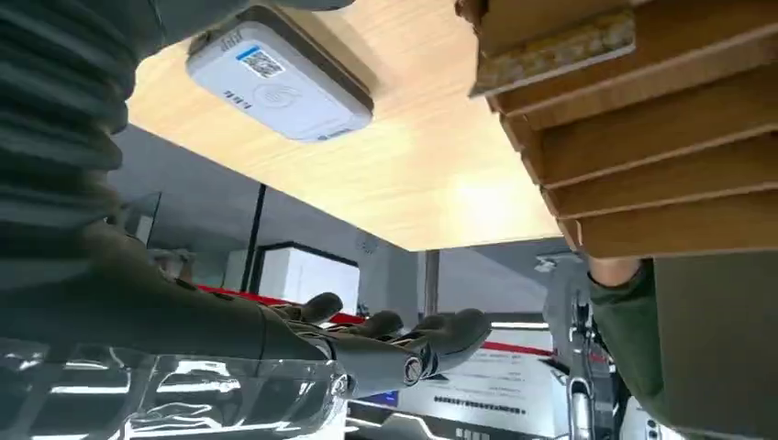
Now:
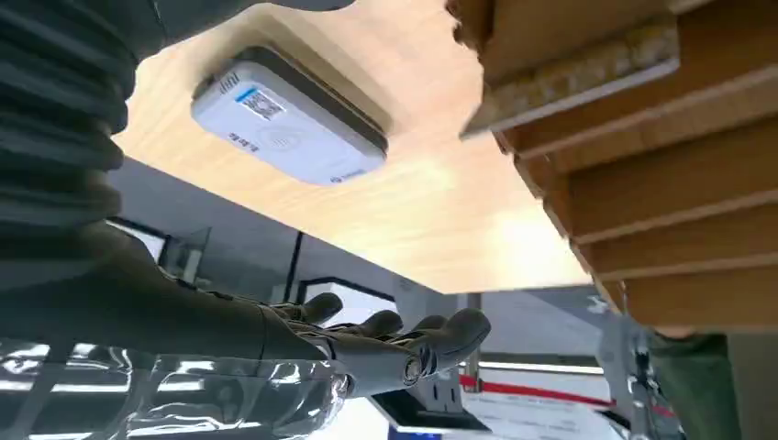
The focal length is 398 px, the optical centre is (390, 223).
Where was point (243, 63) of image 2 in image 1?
[247, 23]
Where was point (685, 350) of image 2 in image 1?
[620, 297]
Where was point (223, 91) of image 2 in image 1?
[224, 48]
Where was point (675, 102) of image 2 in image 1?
[628, 74]
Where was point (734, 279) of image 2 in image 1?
[662, 217]
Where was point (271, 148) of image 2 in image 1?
[264, 105]
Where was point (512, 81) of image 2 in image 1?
[507, 53]
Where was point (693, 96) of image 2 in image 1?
[641, 70]
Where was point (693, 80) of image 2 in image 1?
[642, 57]
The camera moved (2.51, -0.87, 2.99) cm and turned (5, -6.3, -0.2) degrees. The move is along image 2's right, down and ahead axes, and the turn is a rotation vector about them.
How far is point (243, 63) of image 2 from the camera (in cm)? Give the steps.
In image 1: (247, 23)
Lens distortion: small
With the camera's turn undone = (247, 23) rotated by (-5, 6.3, 0.2) degrees = (300, 70)
Shift in x = 300 - 243 = 57 px
Pixels from centre = 300 - 390 = -90 px
Depth = (focal length * move right - pixels from centre * move ahead) / shift = (398 * 2.51 - (-90) * 2.99) / 57 = (998.98 - (-269.1)) / 57 = 1268.08 / 57 = 22.2 cm
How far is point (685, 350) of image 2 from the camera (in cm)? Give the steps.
In image 1: (620, 297)
Lens distortion: small
With the camera's turn undone = (620, 297) rotated by (-5, 6.3, 0.2) degrees = (688, 342)
Shift in y = 342 - 350 = -8 px, too small to triangulate
Depth: about 67.9 cm
